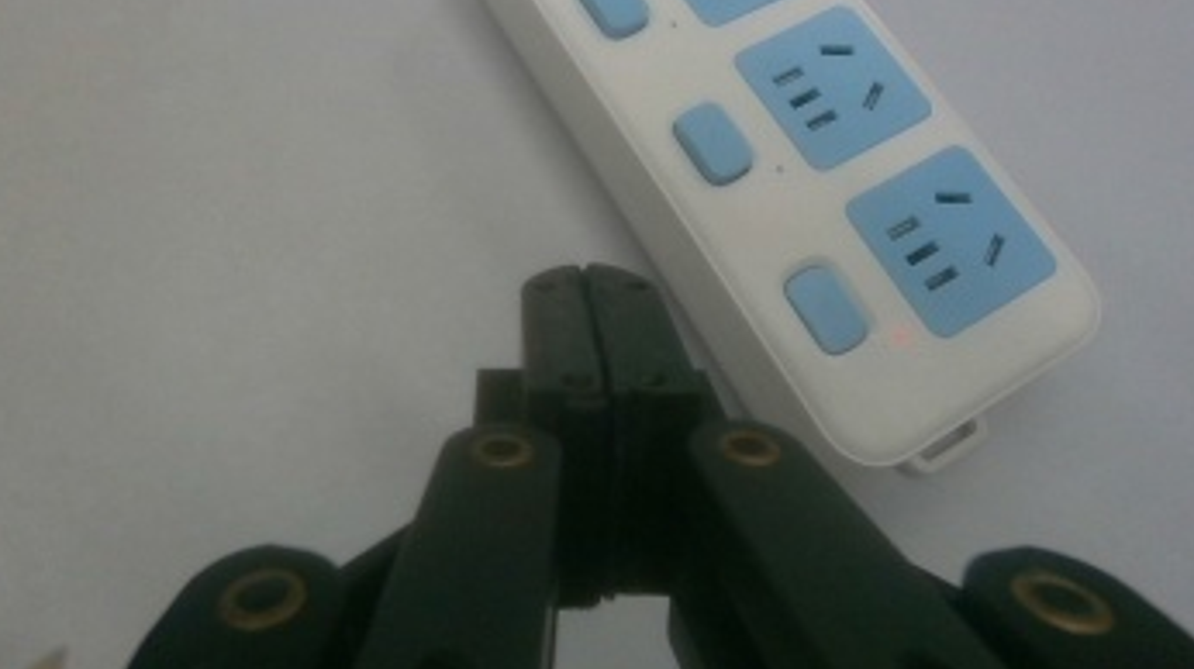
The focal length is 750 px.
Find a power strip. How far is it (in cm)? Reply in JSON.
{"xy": [881, 284], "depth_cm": 15.1}
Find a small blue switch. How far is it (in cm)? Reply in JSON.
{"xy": [615, 8], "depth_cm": 16.7}
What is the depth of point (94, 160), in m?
0.185
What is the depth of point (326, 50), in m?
0.197
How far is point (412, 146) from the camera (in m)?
0.189
